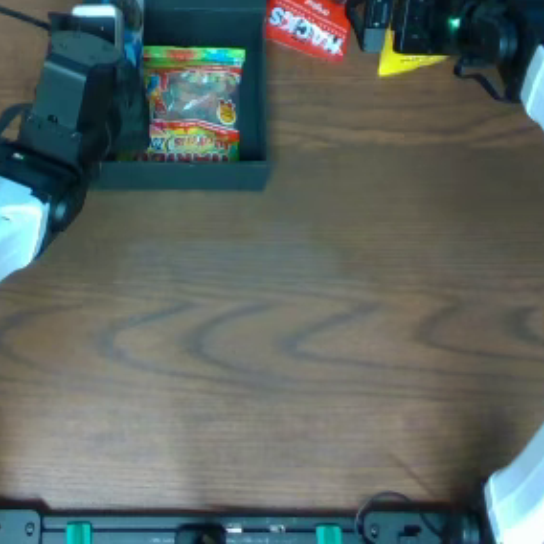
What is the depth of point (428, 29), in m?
0.771
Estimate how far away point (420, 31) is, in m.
0.769
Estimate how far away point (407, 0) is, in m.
0.760
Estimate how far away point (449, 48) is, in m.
0.759
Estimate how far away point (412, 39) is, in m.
0.768
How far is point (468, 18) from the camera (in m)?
0.729
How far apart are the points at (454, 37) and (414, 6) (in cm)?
4.6
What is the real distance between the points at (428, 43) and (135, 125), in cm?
27.0
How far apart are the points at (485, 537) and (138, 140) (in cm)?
43.4
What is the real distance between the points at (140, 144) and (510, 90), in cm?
31.8
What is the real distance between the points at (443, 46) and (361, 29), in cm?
7.8
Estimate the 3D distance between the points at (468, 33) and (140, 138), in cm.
29.5
